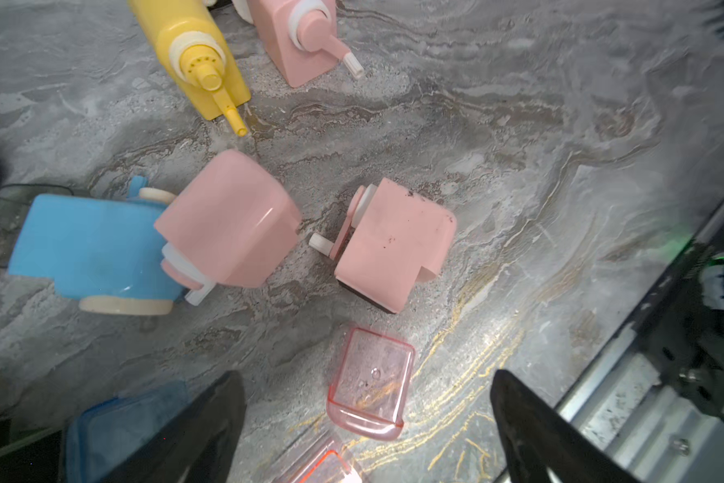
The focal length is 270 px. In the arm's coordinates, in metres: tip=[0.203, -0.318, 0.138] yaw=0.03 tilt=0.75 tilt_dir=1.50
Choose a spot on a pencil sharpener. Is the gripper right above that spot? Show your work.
Pencil sharpener: pixel (393, 246)
Where the gripper would land: (355, 352)
Offset right in the image ≈ 0.023 m
Offset up in the image ≈ 0.063 m
Image right, in the arm's axes = (cos(yaw), sin(yaw)) = (cos(0.03), sin(0.03)) = (1.000, 0.030)
Image up, in the arm's axes = (-sin(yaw), cos(yaw)) = (-0.030, 1.000)
Move = offset right * image right + offset up * image up = 0.023 * (1.000, 0.030) + 0.063 * (-0.030, 1.000) = (0.021, 0.064) m
Goal = tip + move = (0.203, -0.318) + (0.021, 0.064) = (0.224, -0.254) m
Length of the move = sqrt(0.021^2 + 0.064^2) = 0.067 m
Lined up (within 0.02 m)? 0.067 >= 0.02, so no
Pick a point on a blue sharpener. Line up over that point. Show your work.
Blue sharpener: pixel (92, 246)
Where the gripper would land: (355, 352)
Offset right in the image ≈ -0.160 m
Offset up in the image ≈ 0.060 m
Image right, in the arm's axes = (cos(yaw), sin(yaw)) = (cos(0.03), sin(0.03)) = (1.000, 0.030)
Image up, in the arm's axes = (-sin(yaw), cos(yaw)) = (-0.030, 1.000)
Move = offset right * image right + offset up * image up = -0.160 * (1.000, 0.030) + 0.060 * (-0.030, 1.000) = (-0.162, 0.055) m
Goal = tip + move = (0.203, -0.318) + (-0.162, 0.055) = (0.041, -0.263) m
Length of the move = sqrt((-0.162)^2 + 0.055^2) = 0.171 m
Lined up before the move (within 0.02 m)? 0.171 >= 0.02, so no
